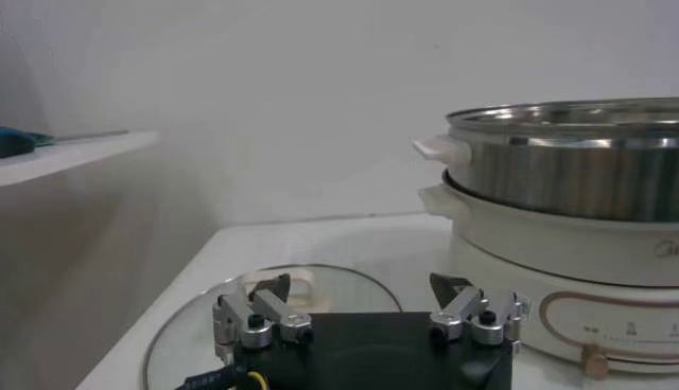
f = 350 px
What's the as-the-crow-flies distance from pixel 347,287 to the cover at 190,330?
~19.7 cm

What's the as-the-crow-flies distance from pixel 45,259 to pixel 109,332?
~21.8 cm

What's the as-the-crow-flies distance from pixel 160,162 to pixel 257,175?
~19.4 cm

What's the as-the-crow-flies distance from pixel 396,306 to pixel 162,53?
~59.8 cm

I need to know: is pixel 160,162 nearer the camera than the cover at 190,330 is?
Nope

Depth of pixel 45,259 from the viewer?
~75.6 cm

